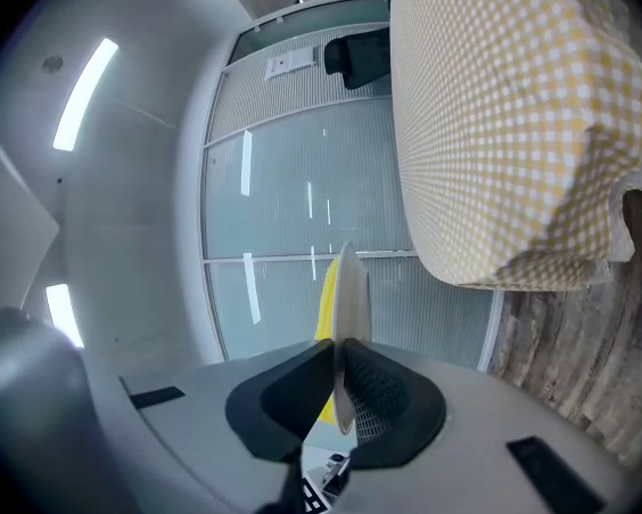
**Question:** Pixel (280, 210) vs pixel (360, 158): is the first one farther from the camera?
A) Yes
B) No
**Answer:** A

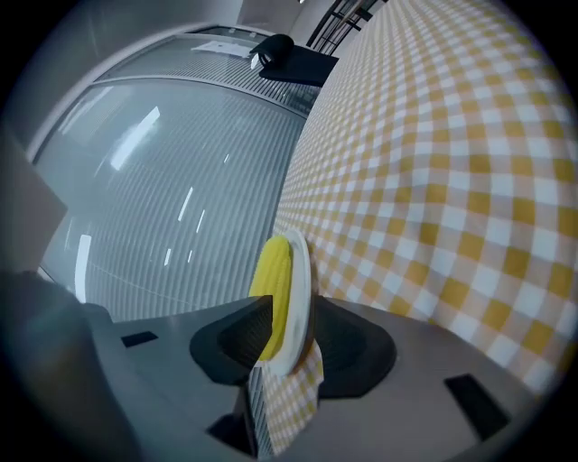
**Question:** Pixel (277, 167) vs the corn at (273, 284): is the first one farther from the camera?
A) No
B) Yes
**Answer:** B

